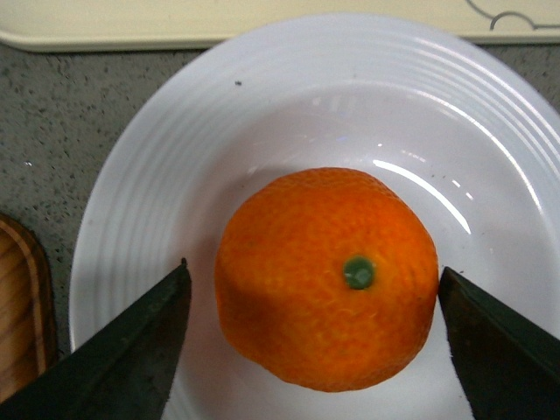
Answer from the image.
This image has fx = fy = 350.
Sideways adjustment for the pale ridged plate seen at [132, 201]? Left by 60 mm.
How far must I push the gripper forward so the fingertips line up with the pale ridged plate seen at [132, 201]? 26 mm.
Looking through the gripper camera, what's the vertical distance between the gripper's aim line and the pale ridged plate seen at [132, 201]? Up by 12 mm.
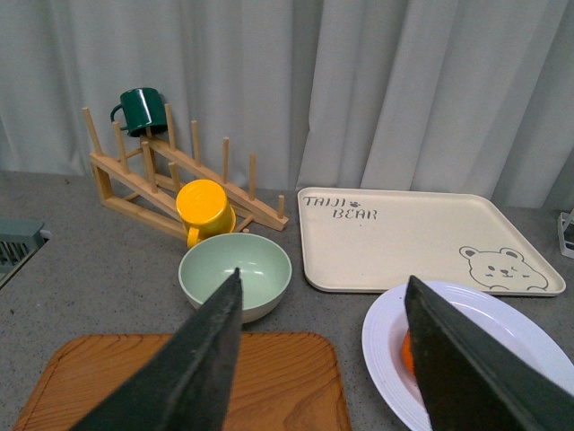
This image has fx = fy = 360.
Sideways adjustment for the wooden cutting board seen at [178, 386]? Left by 29 mm.
How far must I push the gripper forward so the fingertips line up with the mint-green bowl seen at [260, 260]? 320 mm.
